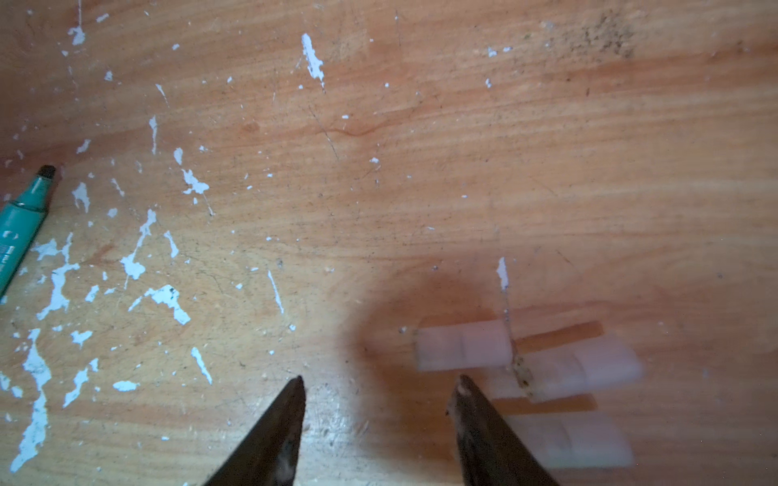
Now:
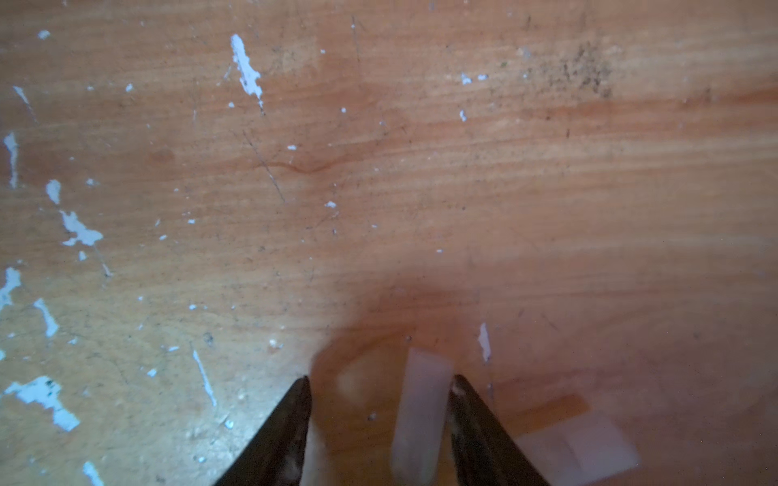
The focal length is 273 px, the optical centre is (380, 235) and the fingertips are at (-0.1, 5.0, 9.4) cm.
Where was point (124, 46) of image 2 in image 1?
[227, 50]
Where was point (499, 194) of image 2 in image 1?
[519, 147]
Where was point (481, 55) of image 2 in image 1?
[507, 31]
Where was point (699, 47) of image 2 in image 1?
[730, 3]
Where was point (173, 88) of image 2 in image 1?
[259, 78]
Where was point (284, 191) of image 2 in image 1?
[338, 150]
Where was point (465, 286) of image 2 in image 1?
[486, 225]
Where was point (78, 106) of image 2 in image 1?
[195, 95]
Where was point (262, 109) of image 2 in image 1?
[323, 88]
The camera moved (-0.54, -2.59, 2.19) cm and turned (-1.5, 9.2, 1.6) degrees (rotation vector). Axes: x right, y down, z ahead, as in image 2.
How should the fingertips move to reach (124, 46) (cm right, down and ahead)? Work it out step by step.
Match in image 1: (227, 50)
Lens distortion: small
Corrected for the turn = (227, 50) rotated by (1.5, -9.2, -1.6) degrees = (153, 22)
Parallax in x = 153 - 124 = 29 px
Pixels from centre = 153 - 380 = -227 px
Depth = (focal length * move right - pixels from centre * move ahead) / parallax = (273 * (-0.54) - (-227) * 2.19) / 29 = (-147.42 - (-497.13)) / 29 = 349.71 / 29 = 12.1 cm
Right of the camera ≈ -11.4 cm
Down from the camera ≈ -7.9 cm
From the fingertips = (right, down, depth) - fingertips = (-11.4, -7.9, 12.1) - (-0.1, 5.0, 9.4) = (-11.3, -12.9, 2.7) cm
If I closed now, would that point be between the fingertips? no
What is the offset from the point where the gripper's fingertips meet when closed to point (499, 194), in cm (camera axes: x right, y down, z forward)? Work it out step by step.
Match in image 1: (519, 147)
Lens distortion: small
Corrected for the turn = (519, 147) rotated by (1.5, -9.2, -1.6) degrees = (466, 142)
Parallax in y = 142 - 194 = -52 px
Pixels from centre = 142 - 235 = -93 px
Depth = (focal length * move down - pixels from centre * move ahead) / parallax = (273 * (-2.59) - (-93) * 2.19) / (-52) = (-707.07 - (-203.67)) / (-52) = -503.4 / (-52) = 9.7 cm
Right of the camera = (x - centre x) * depth / focal length = (499 - 380) * 9.7 / 273 = 4.2 cm
Down from the camera = (y - centre y) * depth / focal length = (194 - 235) * 9.7 / 273 = -1.5 cm
From the fingertips = (right, down, depth) - fingertips = (4.2, -1.5, 9.7) - (-0.1, 5.0, 9.4) = (4.3, -6.5, 0.3) cm
If I closed now, would that point be between the fingertips? no
